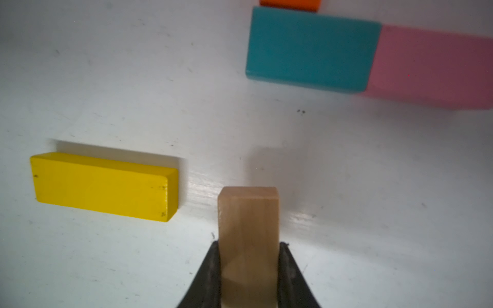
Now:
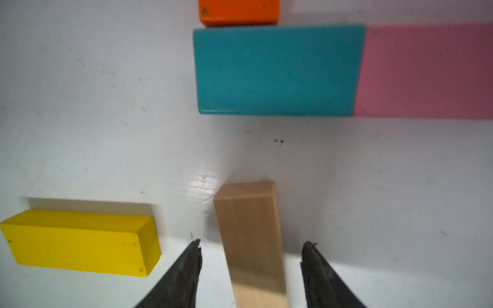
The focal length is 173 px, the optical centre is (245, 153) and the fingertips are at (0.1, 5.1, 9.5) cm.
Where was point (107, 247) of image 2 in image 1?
[135, 190]
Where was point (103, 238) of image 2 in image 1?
[132, 180]
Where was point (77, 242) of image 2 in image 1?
[105, 183]
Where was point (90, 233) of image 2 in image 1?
[121, 175]
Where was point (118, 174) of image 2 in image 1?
[153, 126]
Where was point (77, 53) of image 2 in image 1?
[140, 13]
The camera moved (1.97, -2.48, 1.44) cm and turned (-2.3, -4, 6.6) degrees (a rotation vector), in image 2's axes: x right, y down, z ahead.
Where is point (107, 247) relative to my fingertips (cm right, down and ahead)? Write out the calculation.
Match in image 1: (135, 190)
Lens distortion: small
Without the rotation = (135, 190) rotated by (2.3, 4, -6.6) degrees = (156, 193)
Disparity in y = 193 - 247 = -54 px
Pixels from centre = 193 - 153 = 40 px
Depth = (focal length × move down - pixels from centre × move ahead) / disparity = (173 × (-2.48) - 40 × 1.44) / (-54) = (-429.04 - 57.6) / (-54) = -486.64 / (-54) = 9.0 cm
Right of the camera ≈ -7.2 cm
Down from the camera ≈ 4.6 cm
From the fingertips = (right, down, depth) - fingertips = (-7.2, 4.6, 9.0) - (0.1, 5.1, 9.5) = (-7.3, -0.5, -0.5) cm
Is that point where the fingertips would close? no
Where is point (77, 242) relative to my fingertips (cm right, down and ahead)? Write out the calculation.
Match in image 1: (105, 183)
Lens distortion: small
Without the rotation = (105, 183) rotated by (2.3, 4, -6.6) degrees = (129, 189)
Disparity in y = 189 - 242 = -53 px
Pixels from centre = 189 - 153 = 36 px
Depth = (focal length × move down - pixels from centre × move ahead) / disparity = (173 × (-2.48) - 36 × 1.44) / (-53) = (-429.04 - 51.84) / (-53) = -480.88 / (-53) = 9.1 cm
Right of the camera ≈ -8.9 cm
Down from the camera ≈ 4.4 cm
From the fingertips = (right, down, depth) - fingertips = (-8.9, 4.4, 9.1) - (0.1, 5.1, 9.5) = (-9.0, -0.7, -0.4) cm
Is that point where the fingertips would close? no
